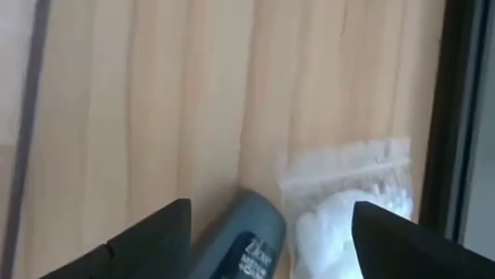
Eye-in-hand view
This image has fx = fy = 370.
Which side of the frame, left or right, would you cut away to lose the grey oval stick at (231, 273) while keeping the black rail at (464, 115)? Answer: left
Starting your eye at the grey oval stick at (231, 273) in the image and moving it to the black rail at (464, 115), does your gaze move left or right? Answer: right
